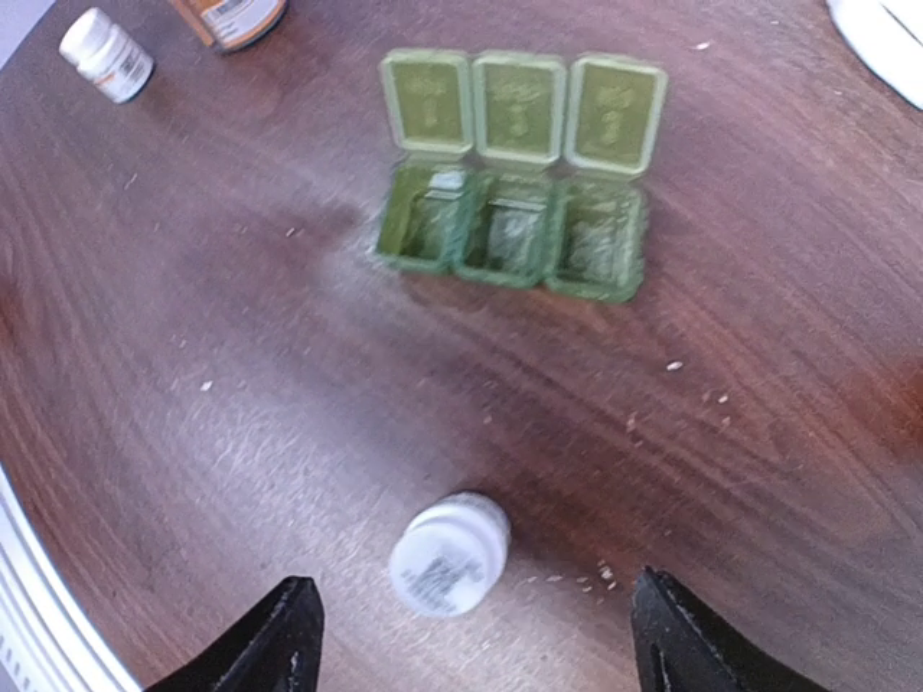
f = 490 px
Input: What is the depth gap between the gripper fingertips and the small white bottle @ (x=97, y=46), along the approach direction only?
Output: 172mm.
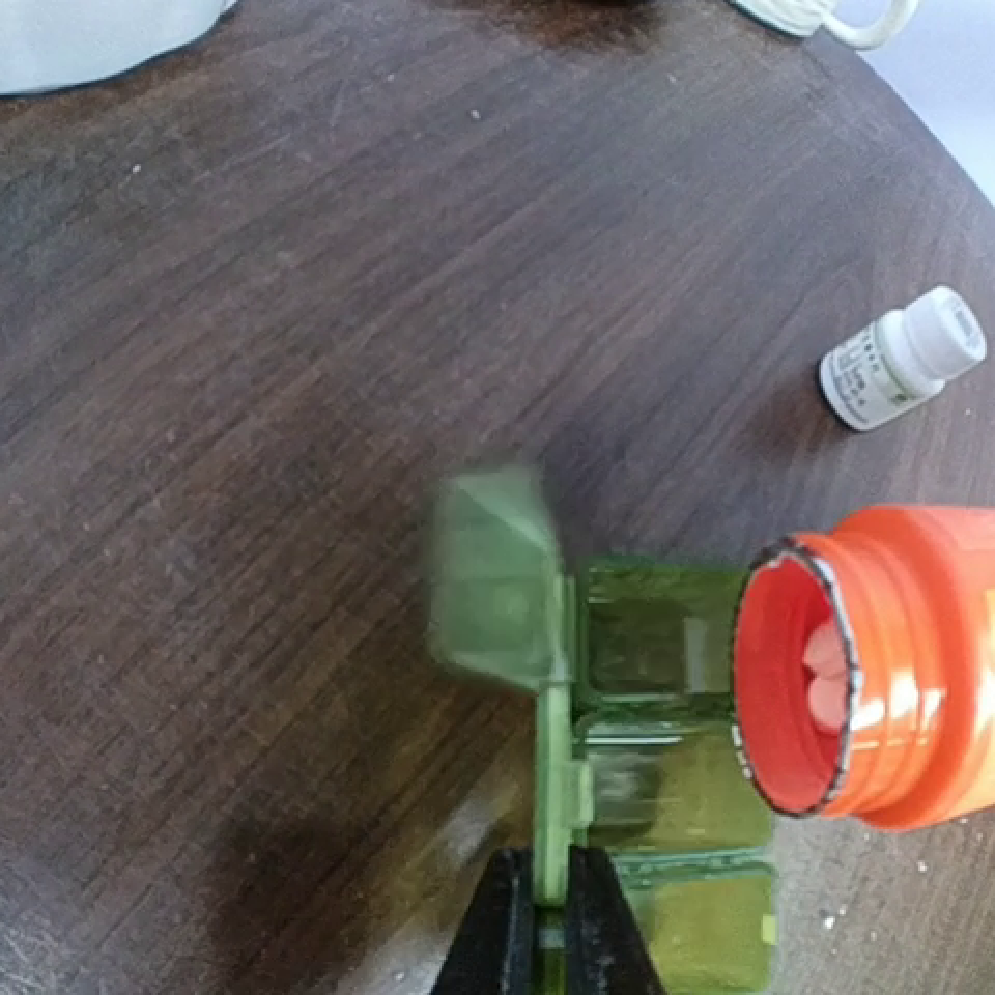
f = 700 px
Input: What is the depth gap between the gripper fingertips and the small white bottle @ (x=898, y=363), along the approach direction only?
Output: 125mm.
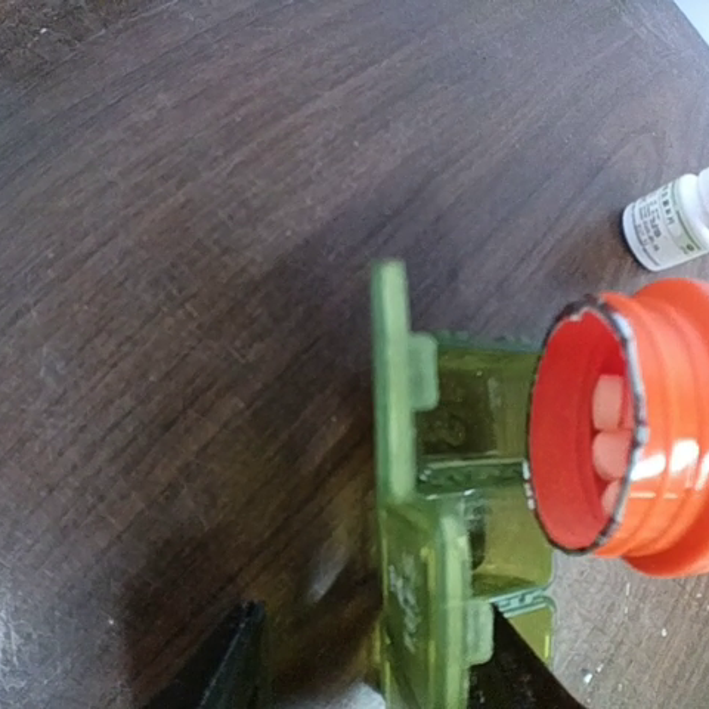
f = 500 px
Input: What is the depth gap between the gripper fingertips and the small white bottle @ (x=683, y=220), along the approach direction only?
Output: 90mm.
